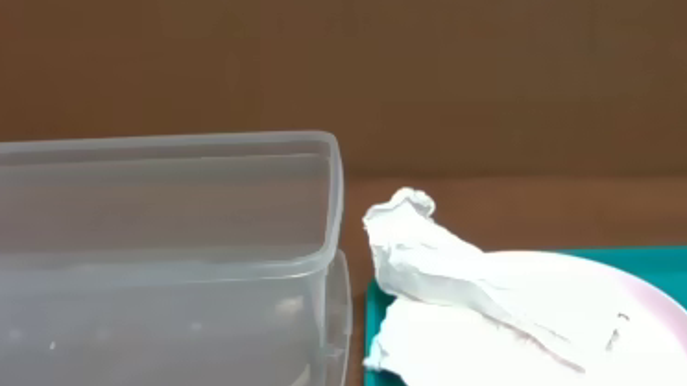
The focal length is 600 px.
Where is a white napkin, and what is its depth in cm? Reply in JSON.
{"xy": [434, 270], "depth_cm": 38.0}
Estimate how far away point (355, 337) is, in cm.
39.3
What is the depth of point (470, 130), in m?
0.60
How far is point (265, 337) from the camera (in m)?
0.30
